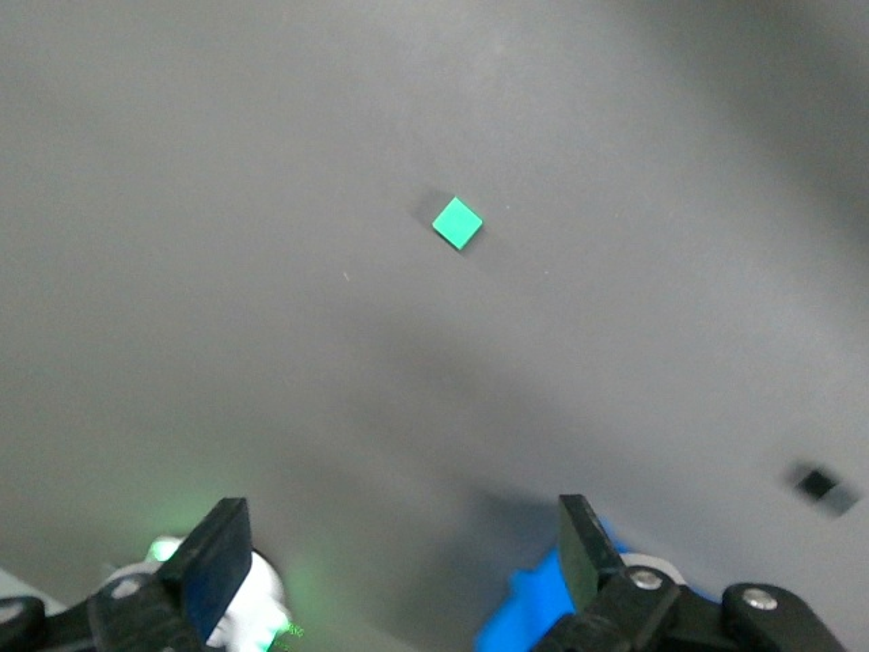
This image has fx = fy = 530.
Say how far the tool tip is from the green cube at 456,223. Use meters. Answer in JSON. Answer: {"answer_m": 0.415}
